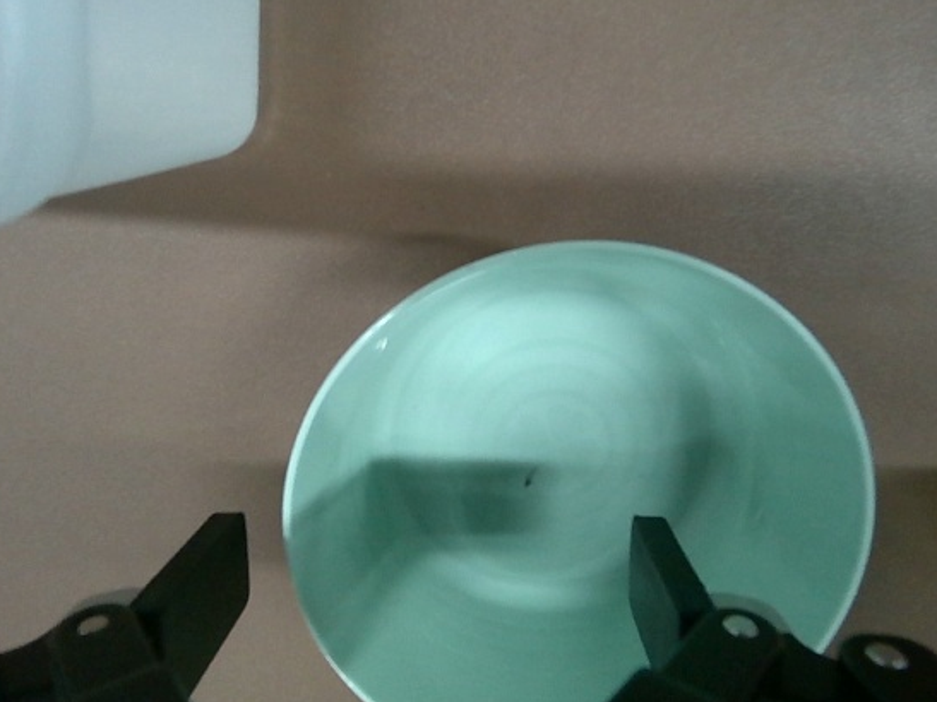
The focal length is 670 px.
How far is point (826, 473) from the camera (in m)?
0.14
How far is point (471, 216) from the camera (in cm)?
16.5
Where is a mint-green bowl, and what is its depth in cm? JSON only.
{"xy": [571, 387], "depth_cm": 17.2}
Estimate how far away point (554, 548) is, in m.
0.18
